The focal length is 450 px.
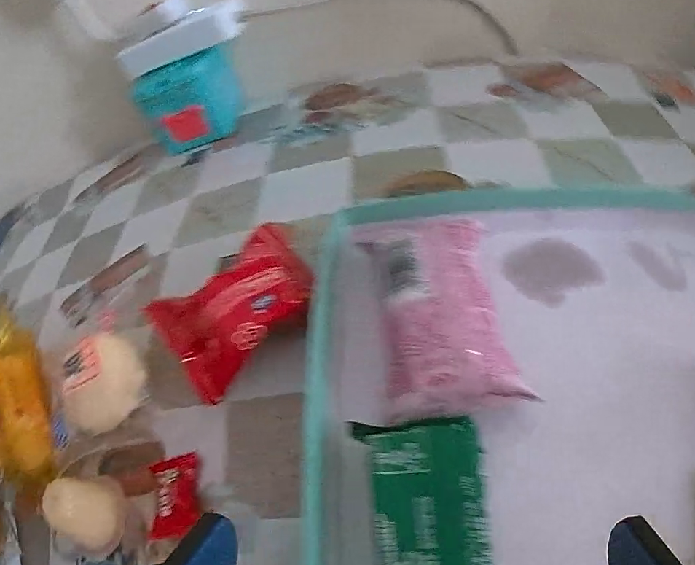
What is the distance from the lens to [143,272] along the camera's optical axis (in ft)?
1.019

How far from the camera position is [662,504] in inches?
5.40

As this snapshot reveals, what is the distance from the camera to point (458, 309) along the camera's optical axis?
0.179 meters

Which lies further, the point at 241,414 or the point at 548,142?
the point at 548,142

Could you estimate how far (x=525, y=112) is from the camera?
0.329 metres

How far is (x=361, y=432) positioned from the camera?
17.1 cm

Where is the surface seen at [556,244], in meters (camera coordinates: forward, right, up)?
(0.234, 0.116, 0.026)

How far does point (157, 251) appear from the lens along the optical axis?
1.053 ft

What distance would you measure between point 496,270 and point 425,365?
0.086 metres

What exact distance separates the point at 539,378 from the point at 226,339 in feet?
0.482

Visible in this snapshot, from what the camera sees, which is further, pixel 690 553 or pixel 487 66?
pixel 487 66

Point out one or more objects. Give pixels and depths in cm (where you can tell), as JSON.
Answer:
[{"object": "green packet", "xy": [433, 512], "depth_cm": 14.0}, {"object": "pink packet", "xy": [439, 324], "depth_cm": 17.8}, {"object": "yellow packet", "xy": [13, 407]}, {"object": "small red sachet", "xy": [170, 491], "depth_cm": 18.5}, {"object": "teal-rimmed tray", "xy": [310, 425], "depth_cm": 17.1}]

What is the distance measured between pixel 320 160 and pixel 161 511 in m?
0.260

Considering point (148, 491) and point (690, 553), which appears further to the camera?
point (148, 491)

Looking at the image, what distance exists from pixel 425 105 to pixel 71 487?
36.8cm

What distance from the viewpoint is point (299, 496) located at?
18.4 centimetres

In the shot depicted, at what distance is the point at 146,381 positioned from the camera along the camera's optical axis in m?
0.247

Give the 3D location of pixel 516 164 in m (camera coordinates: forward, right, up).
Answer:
(0.290, 0.112, 0.086)
